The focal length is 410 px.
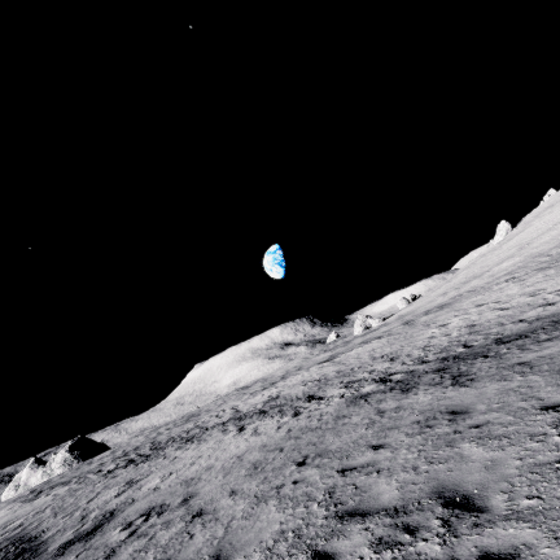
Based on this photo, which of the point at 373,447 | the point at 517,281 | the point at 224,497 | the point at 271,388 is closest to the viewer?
the point at 373,447

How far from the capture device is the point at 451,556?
4.22 m

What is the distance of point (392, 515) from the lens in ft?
18.7

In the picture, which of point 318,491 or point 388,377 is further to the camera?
point 388,377

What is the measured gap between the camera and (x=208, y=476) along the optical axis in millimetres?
14091

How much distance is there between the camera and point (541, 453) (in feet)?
18.3

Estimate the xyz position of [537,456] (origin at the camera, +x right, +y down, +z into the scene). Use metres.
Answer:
(3.59, 2.49, 5.53)

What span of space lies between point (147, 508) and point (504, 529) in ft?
40.0

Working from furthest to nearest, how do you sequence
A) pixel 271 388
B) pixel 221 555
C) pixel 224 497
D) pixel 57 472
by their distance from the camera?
1. pixel 57 472
2. pixel 271 388
3. pixel 224 497
4. pixel 221 555

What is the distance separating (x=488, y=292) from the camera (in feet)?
108

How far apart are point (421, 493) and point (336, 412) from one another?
31.5 ft

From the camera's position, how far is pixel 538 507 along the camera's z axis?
14.4 ft

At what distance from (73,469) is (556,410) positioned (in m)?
69.2

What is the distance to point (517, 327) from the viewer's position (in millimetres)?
16311

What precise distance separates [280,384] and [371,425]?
112ft

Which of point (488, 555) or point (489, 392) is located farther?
point (489, 392)

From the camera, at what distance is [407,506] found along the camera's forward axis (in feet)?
18.9

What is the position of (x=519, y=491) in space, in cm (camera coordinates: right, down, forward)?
(296, 264, 487)

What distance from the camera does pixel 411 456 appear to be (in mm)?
7583

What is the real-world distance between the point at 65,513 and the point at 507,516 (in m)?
22.5

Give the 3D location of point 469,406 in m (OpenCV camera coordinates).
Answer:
(4.30, 2.90, 9.07)

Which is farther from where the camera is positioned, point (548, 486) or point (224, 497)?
point (224, 497)

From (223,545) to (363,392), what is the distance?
1101 cm
